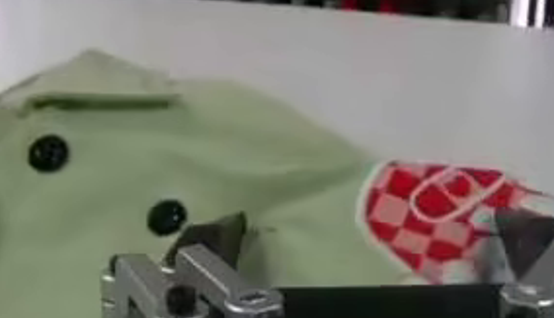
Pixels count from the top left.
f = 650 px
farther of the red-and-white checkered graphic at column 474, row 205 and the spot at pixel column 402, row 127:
The spot at pixel column 402, row 127.
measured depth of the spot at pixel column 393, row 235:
250 mm.
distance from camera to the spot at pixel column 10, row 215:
286 mm.
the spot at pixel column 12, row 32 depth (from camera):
518 mm.
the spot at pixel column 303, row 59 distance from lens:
420 mm.
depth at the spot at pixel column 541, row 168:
283 mm.
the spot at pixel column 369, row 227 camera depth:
251 mm.
